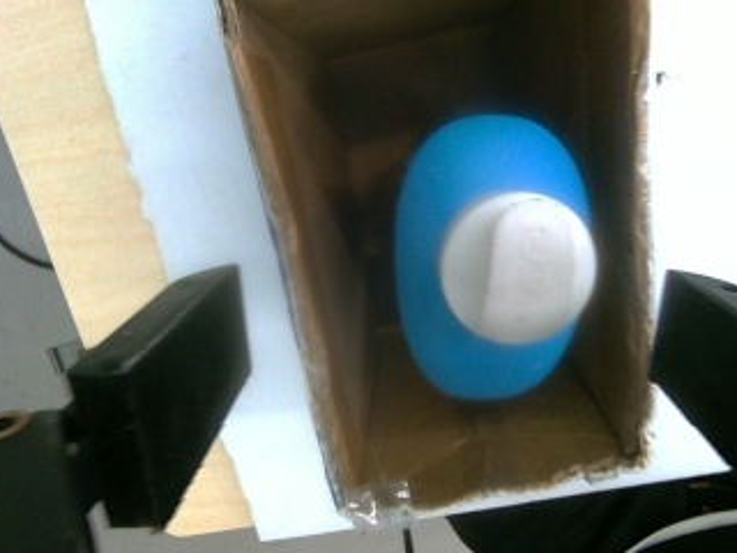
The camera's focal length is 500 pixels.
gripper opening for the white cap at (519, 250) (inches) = 1.2
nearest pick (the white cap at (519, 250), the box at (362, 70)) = white cap
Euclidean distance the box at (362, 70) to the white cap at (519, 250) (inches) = 8.0
